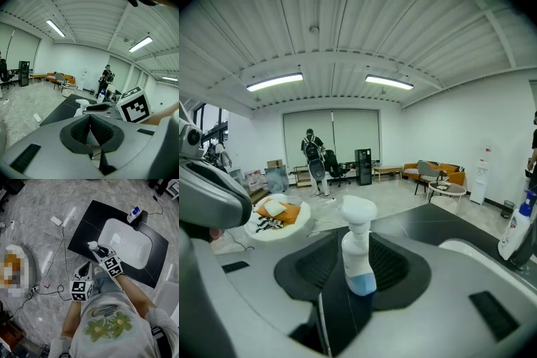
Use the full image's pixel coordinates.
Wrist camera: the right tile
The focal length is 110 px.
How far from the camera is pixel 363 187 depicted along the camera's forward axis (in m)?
3.016

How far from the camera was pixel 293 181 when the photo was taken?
3342 millimetres

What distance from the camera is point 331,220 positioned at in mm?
1675

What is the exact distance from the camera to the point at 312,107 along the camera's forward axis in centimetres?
300.2

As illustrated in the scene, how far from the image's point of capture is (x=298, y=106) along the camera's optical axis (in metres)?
2.865

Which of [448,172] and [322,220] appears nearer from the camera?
[322,220]

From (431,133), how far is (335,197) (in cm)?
346.0

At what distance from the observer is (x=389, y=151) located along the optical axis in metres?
4.029

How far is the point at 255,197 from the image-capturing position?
2.094 metres

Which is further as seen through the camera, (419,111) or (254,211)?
(419,111)

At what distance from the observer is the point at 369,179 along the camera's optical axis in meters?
3.179

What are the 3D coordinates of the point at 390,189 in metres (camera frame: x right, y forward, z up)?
(0.869, 2.782, -0.269)

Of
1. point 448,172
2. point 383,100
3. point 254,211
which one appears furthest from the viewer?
point 383,100

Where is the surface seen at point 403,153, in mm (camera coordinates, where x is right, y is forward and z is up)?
(1864, 4178, 1051)

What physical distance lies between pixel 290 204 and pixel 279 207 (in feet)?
1.261

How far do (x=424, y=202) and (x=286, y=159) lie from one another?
427.7 centimetres

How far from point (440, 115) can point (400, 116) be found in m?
1.659
